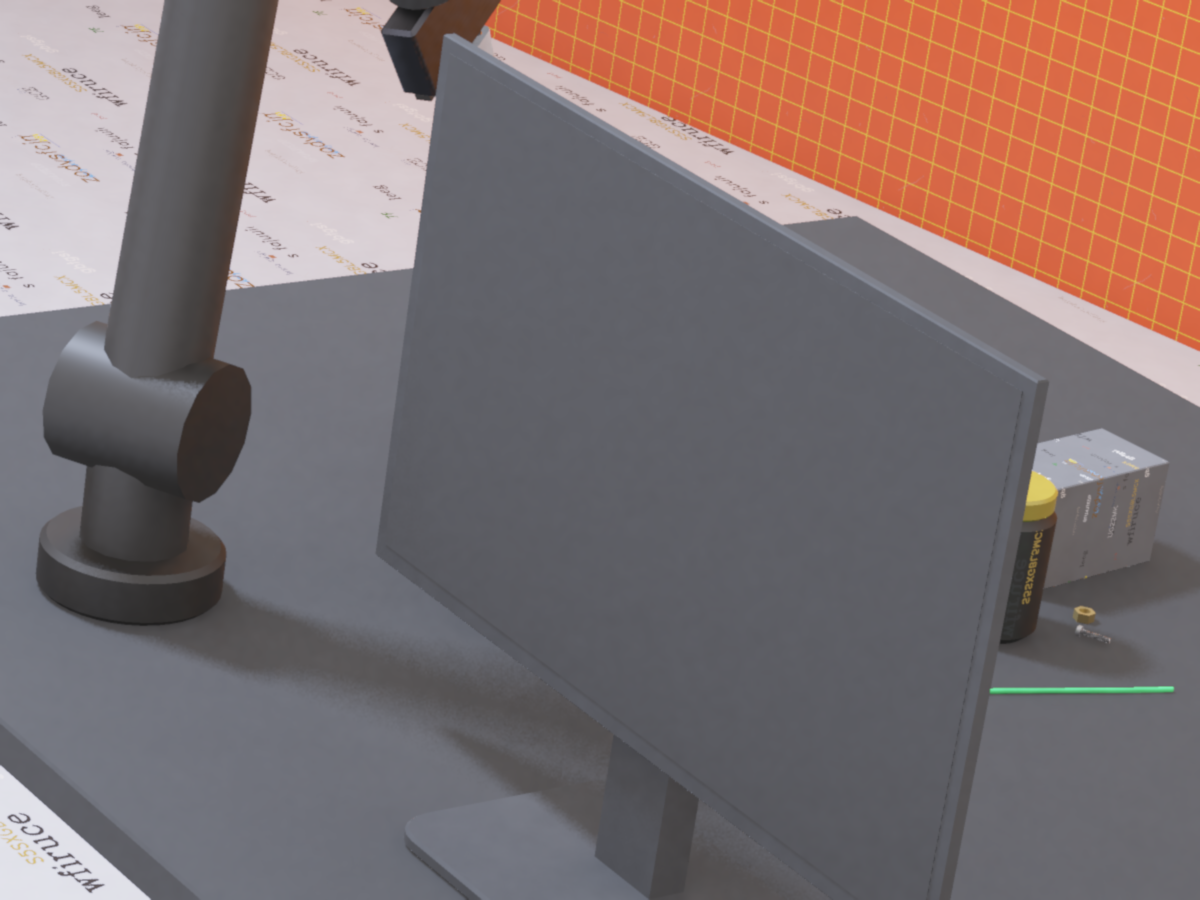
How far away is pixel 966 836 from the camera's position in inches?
107.68

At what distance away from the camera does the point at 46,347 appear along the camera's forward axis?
3256mm

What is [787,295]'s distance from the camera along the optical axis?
2395 mm

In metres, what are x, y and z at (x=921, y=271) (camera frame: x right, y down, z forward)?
(0.262, -0.146, 3.672)

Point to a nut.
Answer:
(1084, 615)

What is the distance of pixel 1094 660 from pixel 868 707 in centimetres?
65.2

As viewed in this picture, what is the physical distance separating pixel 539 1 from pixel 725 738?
13.222ft

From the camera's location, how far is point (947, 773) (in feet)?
7.649

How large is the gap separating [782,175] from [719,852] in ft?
11.593

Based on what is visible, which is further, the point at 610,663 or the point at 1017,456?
the point at 610,663

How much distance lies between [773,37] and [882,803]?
382.3 centimetres

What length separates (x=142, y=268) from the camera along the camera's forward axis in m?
2.794

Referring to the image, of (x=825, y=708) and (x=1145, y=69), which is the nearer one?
(x=825, y=708)

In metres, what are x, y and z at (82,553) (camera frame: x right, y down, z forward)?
(-0.328, 0.066, 2.851)

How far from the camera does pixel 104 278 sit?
5.409 meters

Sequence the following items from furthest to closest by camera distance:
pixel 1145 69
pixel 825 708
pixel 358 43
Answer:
pixel 358 43 > pixel 1145 69 > pixel 825 708

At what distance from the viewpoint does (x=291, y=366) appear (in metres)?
3.288

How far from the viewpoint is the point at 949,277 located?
12.033 feet
